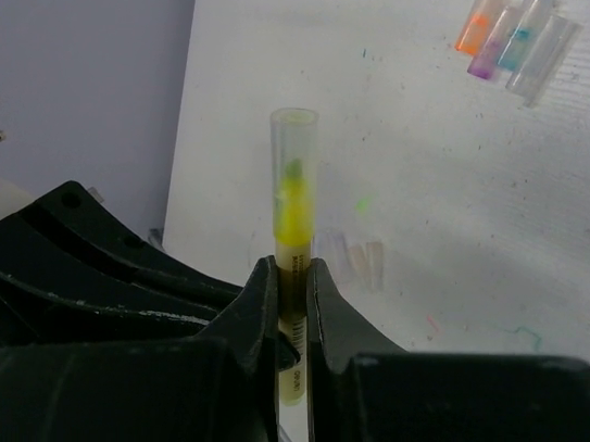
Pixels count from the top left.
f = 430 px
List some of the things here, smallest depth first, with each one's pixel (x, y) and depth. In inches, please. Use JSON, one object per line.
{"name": "translucent plastic marker cap", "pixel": [552, 45], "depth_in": 8.3}
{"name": "translucent plastic marker cap", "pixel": [482, 65], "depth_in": 9.5}

